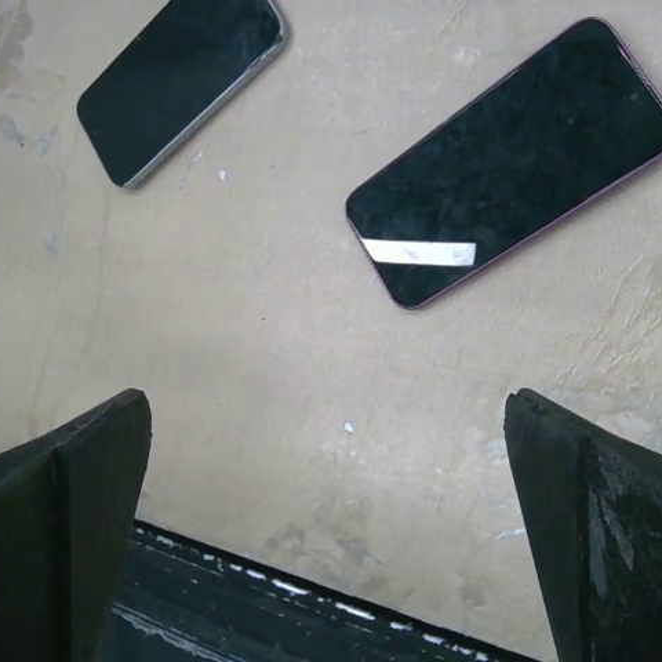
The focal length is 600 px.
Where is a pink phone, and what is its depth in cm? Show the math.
Location: (510, 162)
Edges: (370, 260), (642, 73)
Size in the image = √((642 − 370)² + (260 − 73)²) = 330 px
Actual size ≈ 14.4 cm
Depth = focal length × actual size / size in the image = 600 × 14.4 / 330 = 26.2 cm
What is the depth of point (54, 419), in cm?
43.2
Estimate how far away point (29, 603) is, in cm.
9.0
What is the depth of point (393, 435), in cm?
32.1
